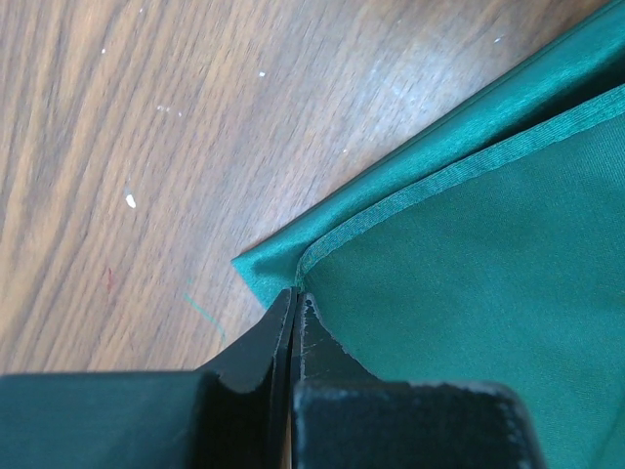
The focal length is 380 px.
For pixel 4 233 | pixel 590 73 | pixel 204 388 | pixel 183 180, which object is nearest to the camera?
pixel 204 388

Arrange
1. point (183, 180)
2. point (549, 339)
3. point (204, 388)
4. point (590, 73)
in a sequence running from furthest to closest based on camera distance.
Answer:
point (183, 180) > point (549, 339) > point (590, 73) > point (204, 388)

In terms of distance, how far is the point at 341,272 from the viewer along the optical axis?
0.168 meters

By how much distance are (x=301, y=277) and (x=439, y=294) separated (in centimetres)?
6.0

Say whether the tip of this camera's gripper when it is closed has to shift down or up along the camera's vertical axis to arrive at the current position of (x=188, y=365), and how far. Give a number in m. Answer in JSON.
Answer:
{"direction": "down", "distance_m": 0.043}

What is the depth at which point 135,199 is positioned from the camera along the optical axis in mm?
185

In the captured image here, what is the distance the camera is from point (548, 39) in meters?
0.141

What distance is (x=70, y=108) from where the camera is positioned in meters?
0.182

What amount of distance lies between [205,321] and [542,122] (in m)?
0.170

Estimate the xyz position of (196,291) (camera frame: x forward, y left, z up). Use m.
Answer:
(0.189, 0.061, -0.027)

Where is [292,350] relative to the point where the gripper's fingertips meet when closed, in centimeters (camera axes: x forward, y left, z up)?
(-5.8, -0.2, -0.2)

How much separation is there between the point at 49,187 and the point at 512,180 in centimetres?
21.7

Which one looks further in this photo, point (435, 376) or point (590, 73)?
point (435, 376)

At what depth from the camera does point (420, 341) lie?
169mm

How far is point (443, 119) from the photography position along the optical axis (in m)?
0.150

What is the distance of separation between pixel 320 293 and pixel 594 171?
117 millimetres

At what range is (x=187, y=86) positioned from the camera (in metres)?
0.170

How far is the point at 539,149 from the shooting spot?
0.140 meters

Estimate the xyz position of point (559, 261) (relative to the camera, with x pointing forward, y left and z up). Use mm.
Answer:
(149, -95, -9)

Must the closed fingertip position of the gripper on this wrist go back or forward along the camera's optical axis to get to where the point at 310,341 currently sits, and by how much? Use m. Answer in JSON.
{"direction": "back", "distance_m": 0.055}

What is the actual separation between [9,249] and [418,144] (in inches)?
8.62

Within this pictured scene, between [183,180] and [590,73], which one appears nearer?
[590,73]

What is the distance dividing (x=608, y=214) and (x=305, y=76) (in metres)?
0.130

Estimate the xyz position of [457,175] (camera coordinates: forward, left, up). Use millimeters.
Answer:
(147, -54, 24)

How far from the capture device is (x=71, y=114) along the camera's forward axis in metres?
0.182

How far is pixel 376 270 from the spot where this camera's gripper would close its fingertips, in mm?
38
